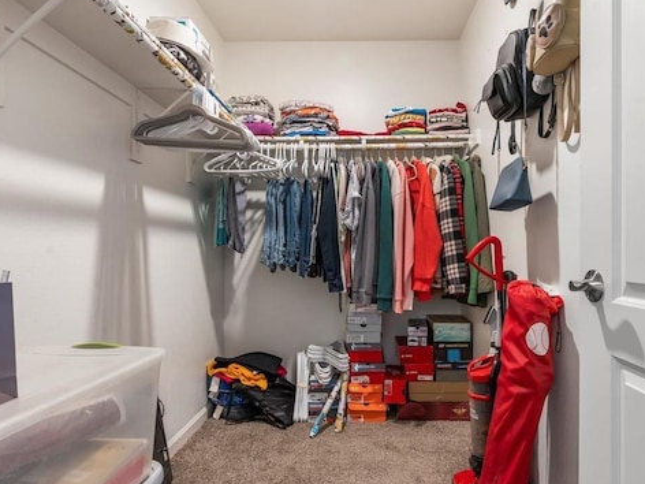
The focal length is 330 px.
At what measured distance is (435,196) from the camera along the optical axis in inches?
76.6

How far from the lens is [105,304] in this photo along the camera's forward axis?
1405mm

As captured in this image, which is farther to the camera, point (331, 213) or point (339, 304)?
point (339, 304)

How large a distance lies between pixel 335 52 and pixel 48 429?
107 inches

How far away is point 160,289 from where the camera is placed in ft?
5.85

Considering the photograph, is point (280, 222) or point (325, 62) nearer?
point (280, 222)

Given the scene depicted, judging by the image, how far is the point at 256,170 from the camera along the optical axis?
1.91m

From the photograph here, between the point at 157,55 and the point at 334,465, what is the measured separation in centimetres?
193

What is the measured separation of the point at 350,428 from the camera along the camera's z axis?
6.59ft

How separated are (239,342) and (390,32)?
2551mm

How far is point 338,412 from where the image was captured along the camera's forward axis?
82.6 inches

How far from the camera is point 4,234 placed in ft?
3.37

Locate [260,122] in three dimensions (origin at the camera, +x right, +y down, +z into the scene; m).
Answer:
(-0.40, -0.80, 2.32)

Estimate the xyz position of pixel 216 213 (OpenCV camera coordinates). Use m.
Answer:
(-0.67, -0.18, 2.24)

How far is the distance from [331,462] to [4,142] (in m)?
1.81

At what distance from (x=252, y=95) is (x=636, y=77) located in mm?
2363

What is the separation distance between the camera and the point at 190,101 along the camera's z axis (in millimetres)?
1649

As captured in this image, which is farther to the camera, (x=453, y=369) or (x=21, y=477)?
(x=453, y=369)

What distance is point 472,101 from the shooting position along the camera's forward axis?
84.3 inches

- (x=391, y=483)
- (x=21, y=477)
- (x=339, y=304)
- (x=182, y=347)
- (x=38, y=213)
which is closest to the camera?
(x=21, y=477)

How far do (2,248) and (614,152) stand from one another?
1.57 m

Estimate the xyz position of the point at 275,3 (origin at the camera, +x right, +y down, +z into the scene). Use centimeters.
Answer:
(-28, -153, 223)

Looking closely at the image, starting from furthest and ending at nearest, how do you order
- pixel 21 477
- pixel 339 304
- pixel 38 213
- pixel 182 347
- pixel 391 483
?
pixel 339 304 → pixel 182 347 → pixel 391 483 → pixel 38 213 → pixel 21 477
